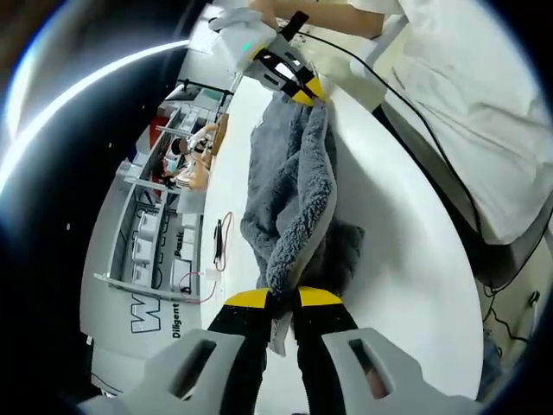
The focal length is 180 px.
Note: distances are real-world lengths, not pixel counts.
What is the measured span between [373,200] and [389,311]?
4.12 inches

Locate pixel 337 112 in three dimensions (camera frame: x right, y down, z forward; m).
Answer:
(0.080, -0.135, 0.226)

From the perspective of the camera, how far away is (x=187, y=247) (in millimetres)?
2244

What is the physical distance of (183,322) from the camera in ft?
6.287

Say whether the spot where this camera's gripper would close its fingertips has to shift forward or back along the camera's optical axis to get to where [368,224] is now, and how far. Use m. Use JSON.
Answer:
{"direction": "forward", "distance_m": 0.036}

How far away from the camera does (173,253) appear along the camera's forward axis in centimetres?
237.0

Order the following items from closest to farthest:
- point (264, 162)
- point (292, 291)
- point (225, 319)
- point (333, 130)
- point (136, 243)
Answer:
point (225, 319) → point (292, 291) → point (333, 130) → point (264, 162) → point (136, 243)

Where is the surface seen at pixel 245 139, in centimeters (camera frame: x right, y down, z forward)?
(-13.1, -25.7, 64.5)

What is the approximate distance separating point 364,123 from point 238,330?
0.224 meters

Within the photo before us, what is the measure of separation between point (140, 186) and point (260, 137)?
9.067 feet

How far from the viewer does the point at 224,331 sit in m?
0.061

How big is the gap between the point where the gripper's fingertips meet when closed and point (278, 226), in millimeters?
121

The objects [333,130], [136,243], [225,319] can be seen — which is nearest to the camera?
[225,319]

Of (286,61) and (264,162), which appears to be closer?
(286,61)

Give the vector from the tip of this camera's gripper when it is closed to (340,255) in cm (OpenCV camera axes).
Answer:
(6.3, -0.2, 5.3)

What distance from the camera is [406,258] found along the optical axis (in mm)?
118

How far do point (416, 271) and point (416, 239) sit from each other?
0.025 meters

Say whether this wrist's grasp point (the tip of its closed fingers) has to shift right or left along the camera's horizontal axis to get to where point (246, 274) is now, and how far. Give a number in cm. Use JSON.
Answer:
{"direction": "left", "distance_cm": 7.5}

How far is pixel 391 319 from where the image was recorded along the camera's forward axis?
111 millimetres

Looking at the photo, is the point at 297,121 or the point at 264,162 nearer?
the point at 297,121

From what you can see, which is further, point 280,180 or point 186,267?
point 186,267

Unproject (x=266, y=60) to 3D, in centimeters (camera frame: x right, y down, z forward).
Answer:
(-2.1, -21.7, 20.3)

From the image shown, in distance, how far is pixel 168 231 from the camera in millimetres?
2502

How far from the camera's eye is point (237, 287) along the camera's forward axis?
433mm

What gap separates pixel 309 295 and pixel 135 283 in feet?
8.005

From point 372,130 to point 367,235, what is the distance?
11.3 cm

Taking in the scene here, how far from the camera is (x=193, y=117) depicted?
3431mm
